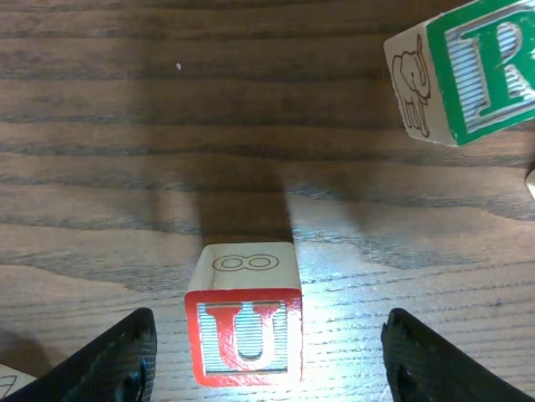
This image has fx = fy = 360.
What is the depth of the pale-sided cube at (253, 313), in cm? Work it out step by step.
Physical size ~ 2.9 cm
Endpoints: (188, 316), (301, 312)
Size in pixels = sqrt((301 - 188)**2 + (316 - 312)**2) = 113 px
Depth = focal length * physical size / size in pixels = 360 * 2.9 / 113 = 9.2 cm
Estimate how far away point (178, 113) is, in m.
0.109
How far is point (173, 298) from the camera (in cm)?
12.6
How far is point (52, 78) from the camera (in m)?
0.106
